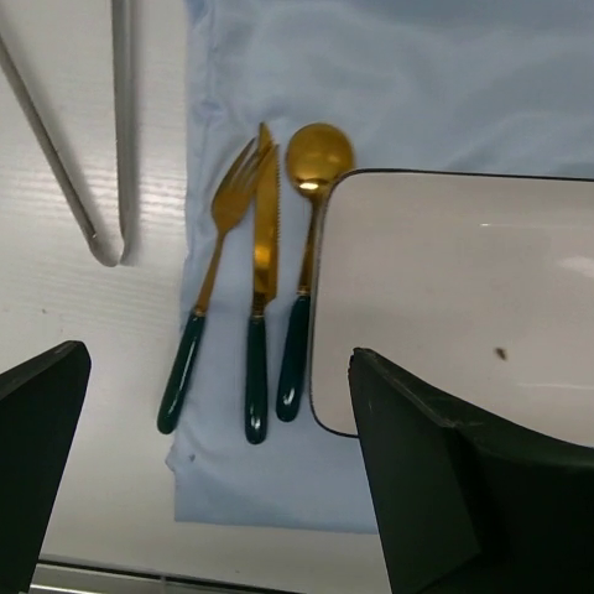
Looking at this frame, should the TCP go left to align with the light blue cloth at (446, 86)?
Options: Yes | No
No
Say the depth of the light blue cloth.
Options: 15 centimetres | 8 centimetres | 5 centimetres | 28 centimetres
28 centimetres
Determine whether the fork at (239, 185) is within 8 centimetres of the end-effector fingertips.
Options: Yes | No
No
